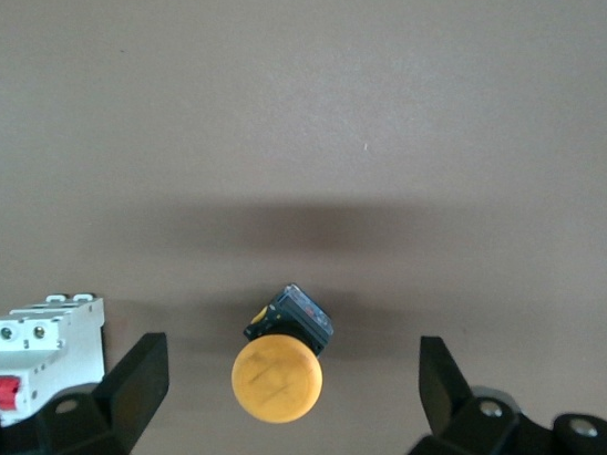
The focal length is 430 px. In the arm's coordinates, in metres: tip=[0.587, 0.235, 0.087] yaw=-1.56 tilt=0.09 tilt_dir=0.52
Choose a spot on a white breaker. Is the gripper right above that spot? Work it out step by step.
White breaker: at (47, 350)
Spot straight below the gripper: (314, 285)
Error right in the picture: about -0.136 m
Error up in the picture: about -0.023 m
Picture right, in the arm's axes = (cos(yaw), sin(yaw)) = (cos(-1.56), sin(-1.56)) = (0.011, -1.000)
Picture up, in the arm's axes = (-sin(yaw), cos(yaw)) = (1.000, 0.011)
Move = error right * picture right + error up * picture up = -0.136 * (0.011, -1.000) + (-0.023) * (1.000, 0.011) = (-0.024, 0.136) m
New position = tip + move = (0.587, 0.235) + (-0.024, 0.136) = (0.563, 0.371) m
Length of the move = sqrt((-0.024)^2 + 0.136^2) = 0.138 m
Lined up (within 0.02 m)? 0.138 >= 0.02, so no
